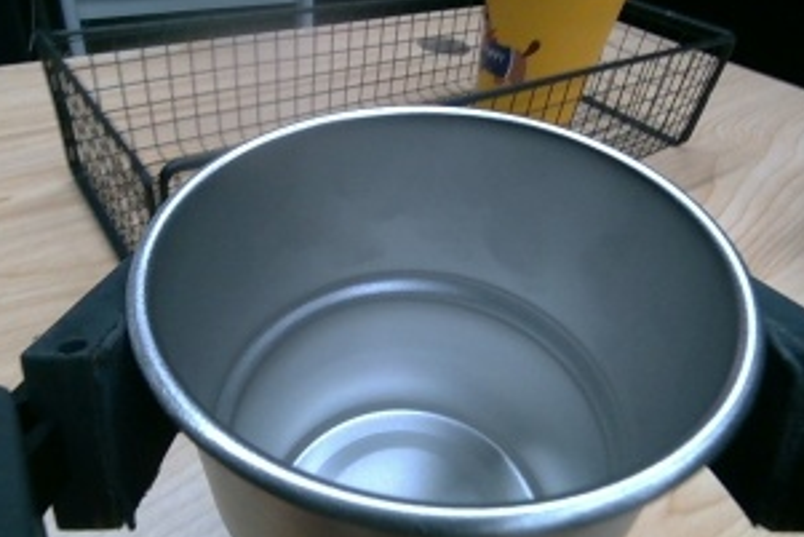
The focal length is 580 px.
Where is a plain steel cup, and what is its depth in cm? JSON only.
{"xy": [444, 332], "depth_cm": 11.9}
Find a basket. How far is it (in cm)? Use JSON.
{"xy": [174, 86], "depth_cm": 41.0}
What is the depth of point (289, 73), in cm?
44.7
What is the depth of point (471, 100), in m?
0.25
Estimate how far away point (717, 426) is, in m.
0.05
